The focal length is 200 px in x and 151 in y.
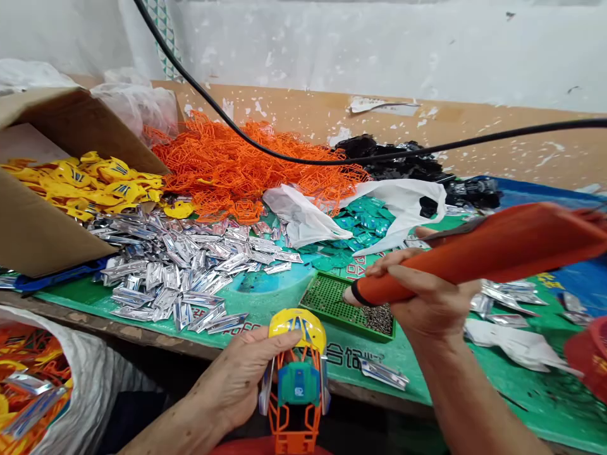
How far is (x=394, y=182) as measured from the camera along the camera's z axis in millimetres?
518

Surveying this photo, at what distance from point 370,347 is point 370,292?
0.479 feet

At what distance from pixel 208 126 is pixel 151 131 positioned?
161mm

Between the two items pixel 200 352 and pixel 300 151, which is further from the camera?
pixel 300 151

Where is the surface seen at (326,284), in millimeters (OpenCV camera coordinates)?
(38, 133, 353)

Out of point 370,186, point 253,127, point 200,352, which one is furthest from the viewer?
point 253,127

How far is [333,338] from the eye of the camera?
0.952 ft

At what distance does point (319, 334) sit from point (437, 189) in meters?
0.463

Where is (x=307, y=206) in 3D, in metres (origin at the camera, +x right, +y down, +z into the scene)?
(0.008, -0.059, 0.433)

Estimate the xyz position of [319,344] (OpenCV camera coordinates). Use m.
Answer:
(0.018, 0.175, 0.224)

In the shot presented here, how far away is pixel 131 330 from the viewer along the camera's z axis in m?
0.247

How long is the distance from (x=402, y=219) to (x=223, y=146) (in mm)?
543

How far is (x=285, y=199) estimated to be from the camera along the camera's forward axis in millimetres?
518

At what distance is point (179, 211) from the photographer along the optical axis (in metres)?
0.488

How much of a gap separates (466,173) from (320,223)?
0.785m

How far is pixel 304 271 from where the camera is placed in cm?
38.5

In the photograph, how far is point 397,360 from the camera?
0.906 ft

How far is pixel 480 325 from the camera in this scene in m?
0.335

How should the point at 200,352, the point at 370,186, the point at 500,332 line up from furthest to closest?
the point at 370,186 → the point at 500,332 → the point at 200,352

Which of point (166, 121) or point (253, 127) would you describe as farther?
point (253, 127)

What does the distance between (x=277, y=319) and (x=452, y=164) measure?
3.134ft

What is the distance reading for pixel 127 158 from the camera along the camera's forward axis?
0.446 metres
